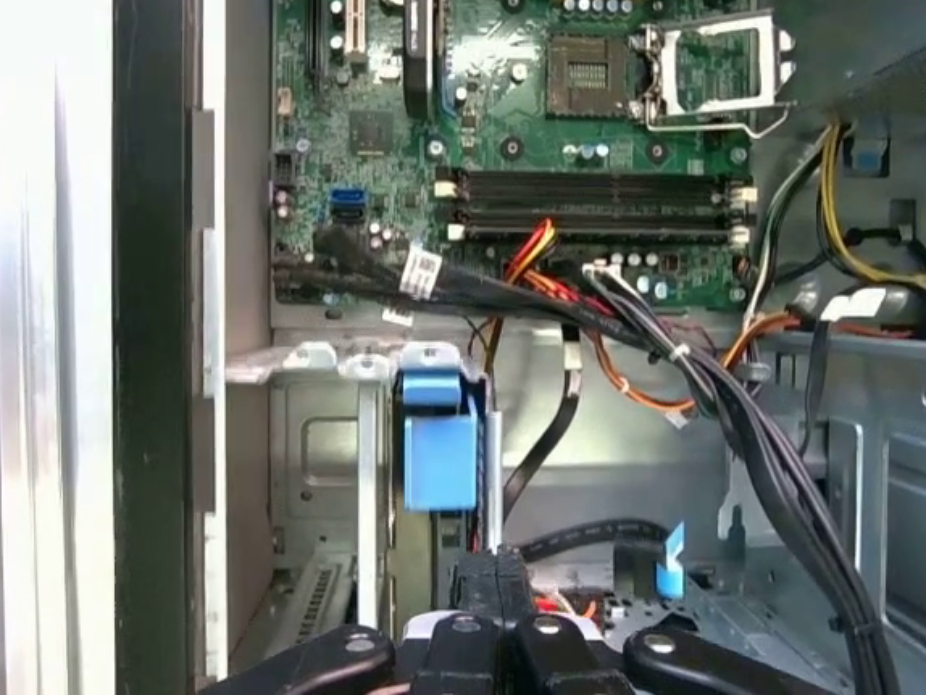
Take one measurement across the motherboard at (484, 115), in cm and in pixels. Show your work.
Physical span ≈ 23.4 cm
Endpoints: (275, 115), (744, 115)
Span in the image = 744 − 275 = 469 px
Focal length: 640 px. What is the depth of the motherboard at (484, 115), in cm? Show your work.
Depth = focal length × physical span / span in the image = 640 × 23.4 / 469 = 31.9 cm
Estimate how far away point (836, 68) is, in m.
0.274
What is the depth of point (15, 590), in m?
0.333
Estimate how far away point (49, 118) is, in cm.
32.7
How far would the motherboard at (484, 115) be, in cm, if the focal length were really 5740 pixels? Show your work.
Depth = focal length × physical span / span in the image = 5740 × 23.4 / 469 = 286.4 cm
